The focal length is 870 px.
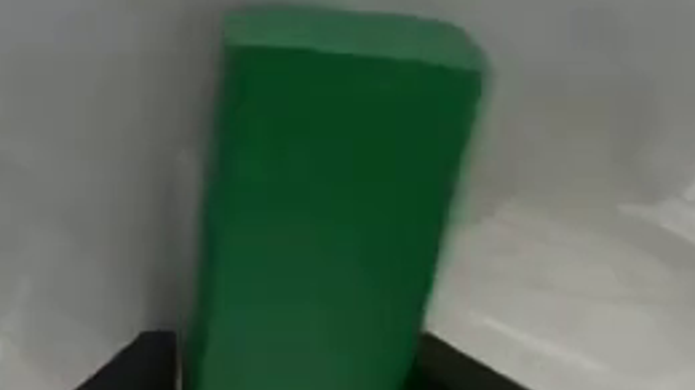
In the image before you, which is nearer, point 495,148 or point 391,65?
point 391,65

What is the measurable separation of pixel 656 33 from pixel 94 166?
2.53 inches

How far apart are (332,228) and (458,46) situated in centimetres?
2.1

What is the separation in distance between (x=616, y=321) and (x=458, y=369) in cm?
3.2

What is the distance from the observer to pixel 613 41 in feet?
0.333

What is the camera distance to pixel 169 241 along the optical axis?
0.106 meters

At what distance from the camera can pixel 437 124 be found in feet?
0.277

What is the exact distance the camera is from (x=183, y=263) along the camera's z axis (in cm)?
10.7

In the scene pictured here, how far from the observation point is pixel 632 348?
0.393 ft

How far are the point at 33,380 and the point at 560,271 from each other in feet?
0.229

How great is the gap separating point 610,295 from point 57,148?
71 mm

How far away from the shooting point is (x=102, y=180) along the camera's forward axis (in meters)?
0.101

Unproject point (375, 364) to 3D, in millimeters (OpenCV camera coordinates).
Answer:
(3, 18, 95)

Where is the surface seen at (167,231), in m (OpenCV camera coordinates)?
(-0.022, 0.004, 0.105)

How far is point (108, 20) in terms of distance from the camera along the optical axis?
0.307 feet

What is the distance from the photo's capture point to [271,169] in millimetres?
84

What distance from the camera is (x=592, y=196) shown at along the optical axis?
10.9 centimetres

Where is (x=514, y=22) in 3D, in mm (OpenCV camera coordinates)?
(18, -19, 99)

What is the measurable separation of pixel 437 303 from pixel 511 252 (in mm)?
11

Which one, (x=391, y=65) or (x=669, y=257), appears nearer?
(x=391, y=65)
